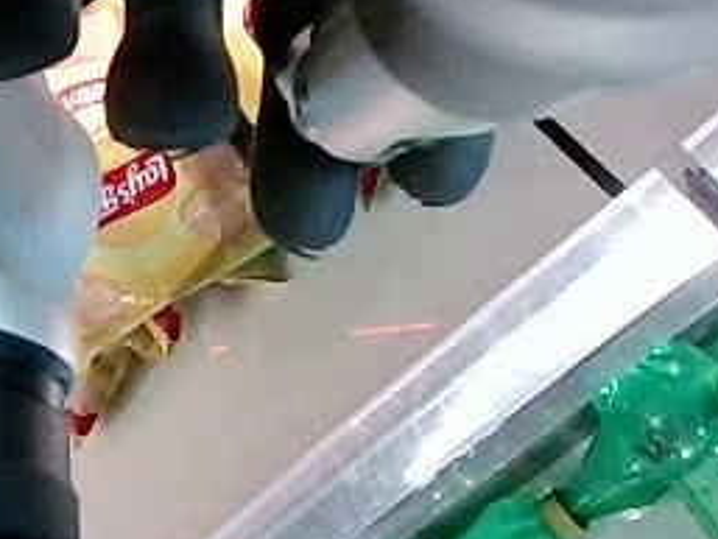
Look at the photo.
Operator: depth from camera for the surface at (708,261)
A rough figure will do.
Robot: 38 cm
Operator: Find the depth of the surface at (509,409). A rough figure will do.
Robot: 40 cm
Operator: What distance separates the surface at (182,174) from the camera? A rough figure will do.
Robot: 56 cm
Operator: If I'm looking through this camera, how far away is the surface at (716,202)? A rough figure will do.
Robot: 37 cm
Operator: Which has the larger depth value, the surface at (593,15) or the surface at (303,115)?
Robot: The surface at (303,115)
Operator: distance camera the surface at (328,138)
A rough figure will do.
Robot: 10 cm
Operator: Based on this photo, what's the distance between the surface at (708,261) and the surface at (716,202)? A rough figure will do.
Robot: 2 cm
